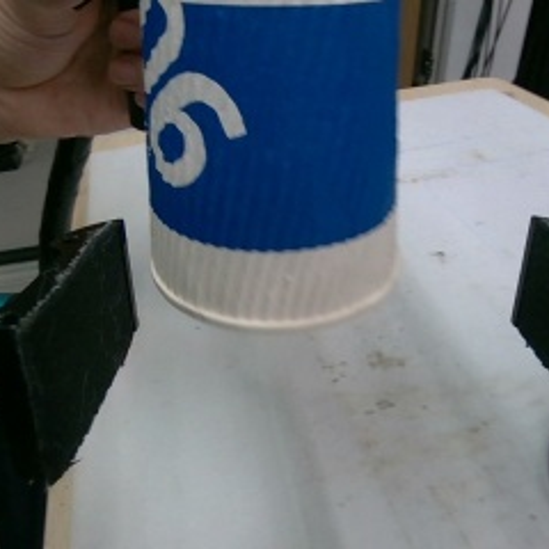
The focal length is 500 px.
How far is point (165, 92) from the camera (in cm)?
11.2
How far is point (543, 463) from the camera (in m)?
0.23
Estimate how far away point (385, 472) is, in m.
0.23
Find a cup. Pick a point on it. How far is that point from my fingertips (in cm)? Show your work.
Where the fingertips would meet: pixel (324, 312), depth ≈ 11.2 cm
Cup: pixel (271, 72), depth ≈ 10.3 cm
Forward = object depth − fingertip depth = 10.3 − 11.2 = -0.9 cm
Right of the fingertips ≈ -1.2 cm
Down from the fingertips ≈ -5.0 cm
Straight-line distance = √(forward² + right² + down²) = √((-0.9)² + (-1.2)² + (-5.0)²) = 5.2 cm
